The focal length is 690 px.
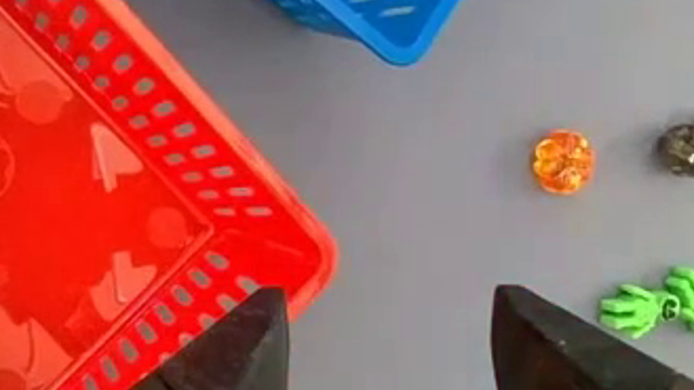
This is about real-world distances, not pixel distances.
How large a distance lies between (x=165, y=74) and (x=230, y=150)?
0.072ft

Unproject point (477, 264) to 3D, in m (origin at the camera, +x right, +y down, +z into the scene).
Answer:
(0.047, 0.025, 0.251)

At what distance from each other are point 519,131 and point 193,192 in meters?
0.125

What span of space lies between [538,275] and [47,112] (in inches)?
7.13

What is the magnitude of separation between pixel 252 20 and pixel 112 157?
6.0 cm

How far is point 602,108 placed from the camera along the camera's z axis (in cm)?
27.1

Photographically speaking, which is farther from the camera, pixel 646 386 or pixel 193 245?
pixel 193 245

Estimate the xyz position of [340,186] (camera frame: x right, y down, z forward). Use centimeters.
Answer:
(-0.2, -0.3, 22.8)

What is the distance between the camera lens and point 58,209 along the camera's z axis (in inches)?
7.49

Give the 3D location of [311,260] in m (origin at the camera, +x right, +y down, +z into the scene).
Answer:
(-0.009, 0.016, 0.166)

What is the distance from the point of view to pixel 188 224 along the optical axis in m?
0.206

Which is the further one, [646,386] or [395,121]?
[395,121]

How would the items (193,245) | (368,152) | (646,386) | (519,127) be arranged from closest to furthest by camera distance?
(646,386) → (193,245) → (368,152) → (519,127)

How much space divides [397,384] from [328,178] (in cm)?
7.7

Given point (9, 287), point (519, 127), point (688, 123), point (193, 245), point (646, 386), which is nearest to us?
point (646, 386)

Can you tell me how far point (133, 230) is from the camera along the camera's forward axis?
0.654ft

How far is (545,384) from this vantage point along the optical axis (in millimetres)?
88

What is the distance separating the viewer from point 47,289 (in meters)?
0.190

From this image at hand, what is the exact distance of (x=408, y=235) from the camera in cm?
23.9

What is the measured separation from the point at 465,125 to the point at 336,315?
0.081 m

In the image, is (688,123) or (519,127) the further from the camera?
(688,123)

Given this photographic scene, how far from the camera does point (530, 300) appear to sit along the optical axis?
3.86 inches

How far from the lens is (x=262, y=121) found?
0.708 ft
